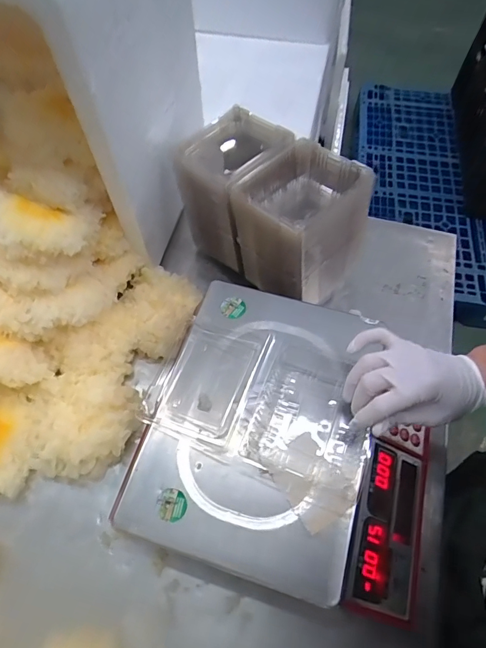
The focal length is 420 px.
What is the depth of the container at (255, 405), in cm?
43.8
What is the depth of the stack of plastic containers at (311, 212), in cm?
53.4
